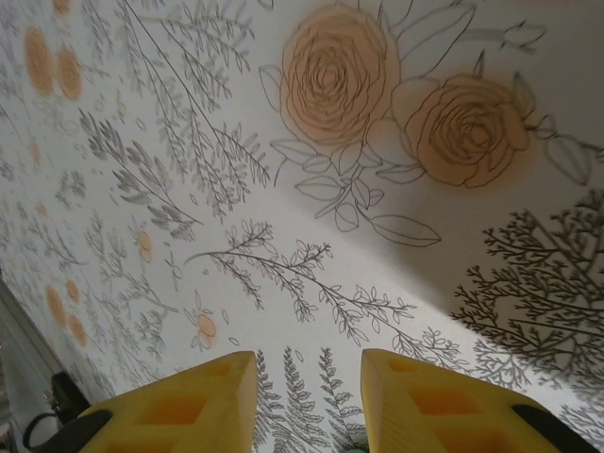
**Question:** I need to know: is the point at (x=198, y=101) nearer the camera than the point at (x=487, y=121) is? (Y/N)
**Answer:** N.

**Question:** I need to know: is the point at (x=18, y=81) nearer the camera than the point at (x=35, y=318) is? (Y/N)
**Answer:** Y.

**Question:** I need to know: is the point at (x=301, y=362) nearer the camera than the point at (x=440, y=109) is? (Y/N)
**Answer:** N.

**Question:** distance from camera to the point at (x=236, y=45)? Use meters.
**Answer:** 0.127 m.

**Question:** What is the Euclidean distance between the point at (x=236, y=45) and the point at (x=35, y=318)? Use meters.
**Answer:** 0.384 m.

